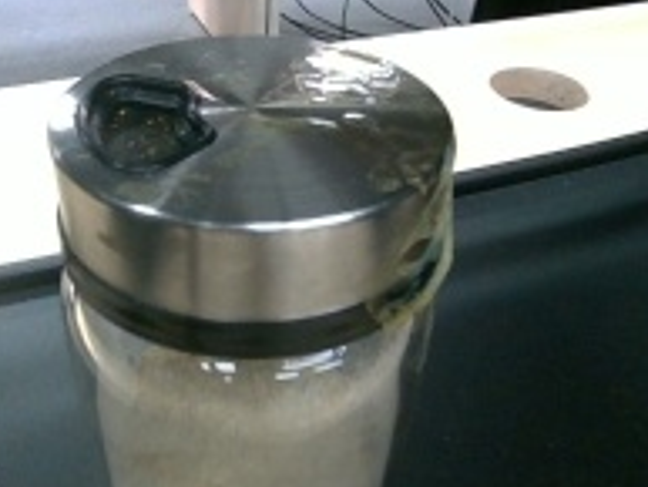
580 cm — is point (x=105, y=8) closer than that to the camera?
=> Yep
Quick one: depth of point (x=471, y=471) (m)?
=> ~0.198 m
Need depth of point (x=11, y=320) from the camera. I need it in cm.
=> ~22.8 cm
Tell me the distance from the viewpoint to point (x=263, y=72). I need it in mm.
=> ~123 mm
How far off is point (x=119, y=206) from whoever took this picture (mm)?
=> ~90 mm
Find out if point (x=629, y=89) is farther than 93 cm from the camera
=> Nope
